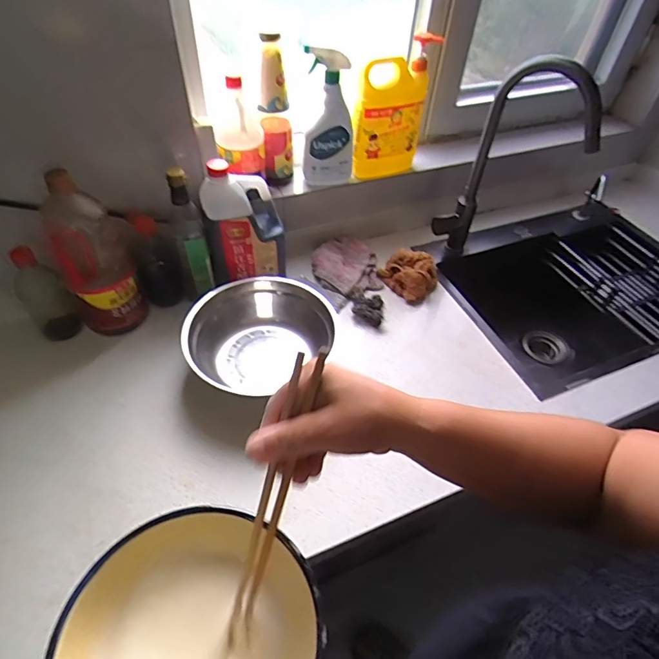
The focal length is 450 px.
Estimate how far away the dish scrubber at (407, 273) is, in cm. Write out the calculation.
Edges: (392, 255), (431, 293)
True span ≈ 11.7 cm
Span in the image = √((431 − 392)² + (293 − 255)²) = 54 px
Depth = focal length × true span / span in the image = 450 × 11.7 / 54 = 97.5 cm
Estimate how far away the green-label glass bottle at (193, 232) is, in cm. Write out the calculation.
Edges: (174, 166), (202, 295)
True span ≈ 24.3 cm
Span in the image = √((202 − 174)² + (295 − 166)²) = 132 px
Depth = focal length × true span / span in the image = 450 × 24.3 / 132 = 82.8 cm
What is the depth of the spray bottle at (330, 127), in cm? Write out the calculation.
Edges: (328, 48), (327, 185)
True span ≈ 26.7 cm
Span in the image = √((328 − 327)² + (185 − 48)²) = 137 px
Depth = focal length × true span / span in the image = 450 × 26.7 / 137 = 87.7 cm
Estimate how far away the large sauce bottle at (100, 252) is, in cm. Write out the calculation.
Edges: (62, 168), (118, 334)
True span ≈ 29.7 cm
Span in the image = √((118 − 62)² + (334 − 168)²) = 175 px
Depth = focal length × true span / span in the image = 450 × 29.7 / 175 = 76.4 cm
